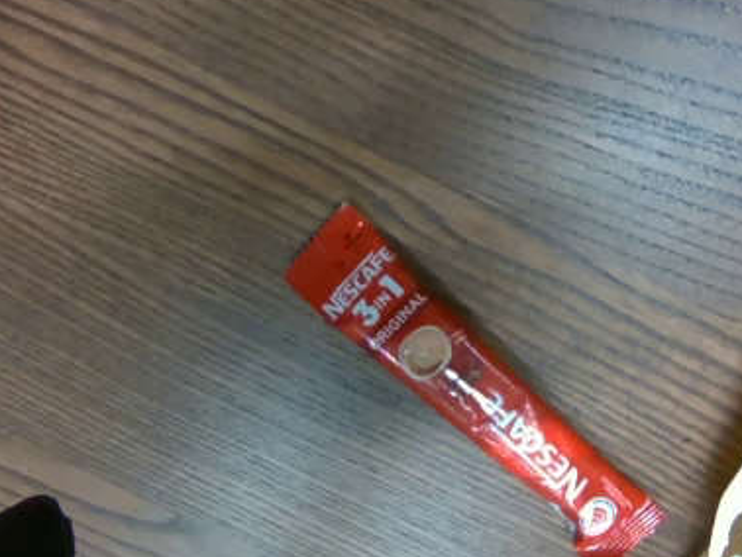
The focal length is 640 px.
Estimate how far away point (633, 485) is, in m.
0.225
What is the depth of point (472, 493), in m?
0.236
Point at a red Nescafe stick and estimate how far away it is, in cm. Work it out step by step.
Position in the image: (350, 275)
Opposite edges: (312, 237), (629, 547)
Size in pixels = √((629 − 312)² + (547 − 237)²) = 443 px
Physical size ≈ 15.5 cm
Distance = focal length × physical size / size in pixels = 640 × 15.5 / 443 = 22.4 cm
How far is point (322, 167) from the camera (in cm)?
20.8
